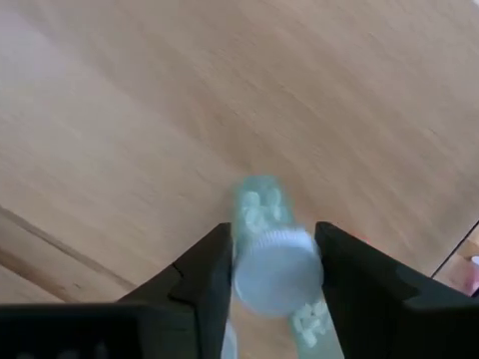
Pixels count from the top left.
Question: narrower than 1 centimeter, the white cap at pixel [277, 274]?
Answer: no

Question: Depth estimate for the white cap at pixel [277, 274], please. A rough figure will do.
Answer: 9 centimeters or so.

